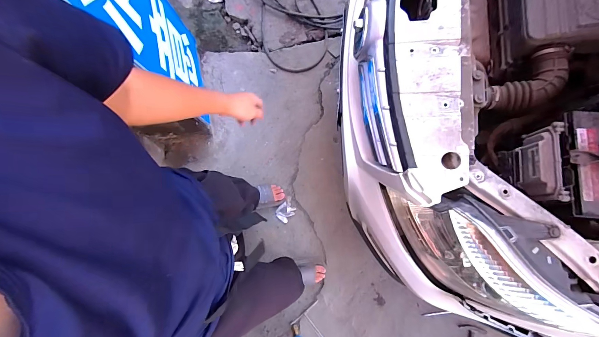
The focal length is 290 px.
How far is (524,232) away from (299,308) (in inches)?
41.72

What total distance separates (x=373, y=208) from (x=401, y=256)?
0.157 meters

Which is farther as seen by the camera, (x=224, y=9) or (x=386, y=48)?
(x=224, y=9)

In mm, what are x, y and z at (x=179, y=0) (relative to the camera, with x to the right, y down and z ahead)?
(-720, -1011, 1729)

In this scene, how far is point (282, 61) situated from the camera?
5.252 ft

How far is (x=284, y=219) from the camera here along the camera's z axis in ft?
4.728

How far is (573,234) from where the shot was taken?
0.578m

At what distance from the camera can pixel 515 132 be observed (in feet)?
2.585

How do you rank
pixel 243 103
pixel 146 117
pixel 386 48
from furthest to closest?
1. pixel 386 48
2. pixel 243 103
3. pixel 146 117

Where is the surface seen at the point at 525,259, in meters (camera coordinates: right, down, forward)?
(0.456, 0.183, 0.581)

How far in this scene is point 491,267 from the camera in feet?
1.954

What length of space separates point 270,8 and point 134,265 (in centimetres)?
171.3

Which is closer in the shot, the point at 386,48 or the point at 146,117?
the point at 146,117

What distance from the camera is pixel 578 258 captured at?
0.578 meters

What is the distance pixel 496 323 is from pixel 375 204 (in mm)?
446

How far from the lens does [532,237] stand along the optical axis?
586 mm

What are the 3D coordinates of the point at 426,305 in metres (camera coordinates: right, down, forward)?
(0.591, 0.641, 1.345)

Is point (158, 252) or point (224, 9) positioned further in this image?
point (224, 9)

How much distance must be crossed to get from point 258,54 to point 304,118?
1.498 ft

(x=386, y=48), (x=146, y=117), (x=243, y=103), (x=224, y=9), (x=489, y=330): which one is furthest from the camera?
(x=224, y=9)

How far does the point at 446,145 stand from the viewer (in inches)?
25.43

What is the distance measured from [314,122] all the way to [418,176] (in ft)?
3.116

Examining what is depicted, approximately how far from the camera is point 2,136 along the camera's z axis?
7.12 inches
